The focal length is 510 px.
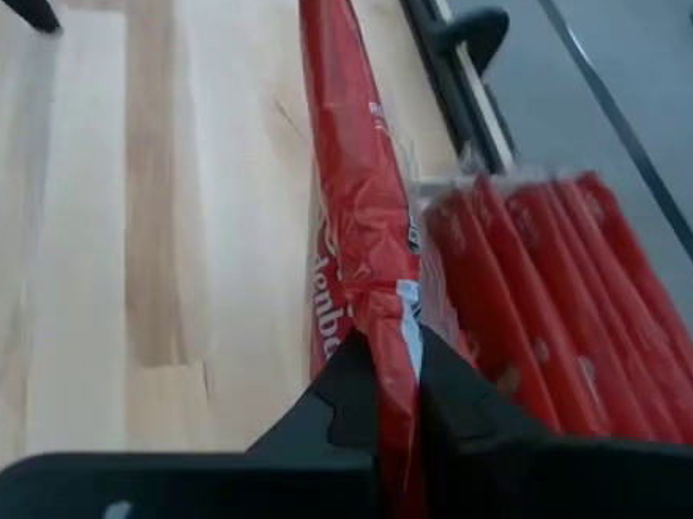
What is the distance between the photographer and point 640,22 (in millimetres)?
2231

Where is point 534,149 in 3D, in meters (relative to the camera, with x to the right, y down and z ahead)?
(0.609, -0.359, 1.685)

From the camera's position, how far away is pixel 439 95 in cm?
39.5

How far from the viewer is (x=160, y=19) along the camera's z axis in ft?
1.194

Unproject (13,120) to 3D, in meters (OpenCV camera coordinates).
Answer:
(-0.199, -0.083, 0.296)

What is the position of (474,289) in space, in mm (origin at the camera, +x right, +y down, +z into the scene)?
(49, 12, 201)

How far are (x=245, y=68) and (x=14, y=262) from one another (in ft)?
0.653

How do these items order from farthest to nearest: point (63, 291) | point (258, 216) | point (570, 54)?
point (570, 54) > point (258, 216) > point (63, 291)

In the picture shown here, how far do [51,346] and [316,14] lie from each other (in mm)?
211

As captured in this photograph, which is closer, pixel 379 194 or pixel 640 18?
pixel 379 194

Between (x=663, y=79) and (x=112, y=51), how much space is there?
230.4 cm

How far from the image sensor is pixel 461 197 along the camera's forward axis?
0.217 meters

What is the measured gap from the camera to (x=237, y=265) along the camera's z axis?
0.289 meters

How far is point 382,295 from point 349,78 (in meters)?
0.049

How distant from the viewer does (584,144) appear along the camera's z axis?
1.758 metres

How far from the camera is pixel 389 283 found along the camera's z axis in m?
0.093

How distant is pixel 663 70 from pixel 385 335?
2501mm

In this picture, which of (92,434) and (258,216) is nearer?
(92,434)

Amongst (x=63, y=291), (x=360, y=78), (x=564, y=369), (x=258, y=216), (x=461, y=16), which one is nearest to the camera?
(x=360, y=78)

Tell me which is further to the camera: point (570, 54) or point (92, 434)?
point (570, 54)

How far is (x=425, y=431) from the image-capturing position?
0.237ft

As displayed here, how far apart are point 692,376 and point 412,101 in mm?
266

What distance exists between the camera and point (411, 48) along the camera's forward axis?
1.360ft
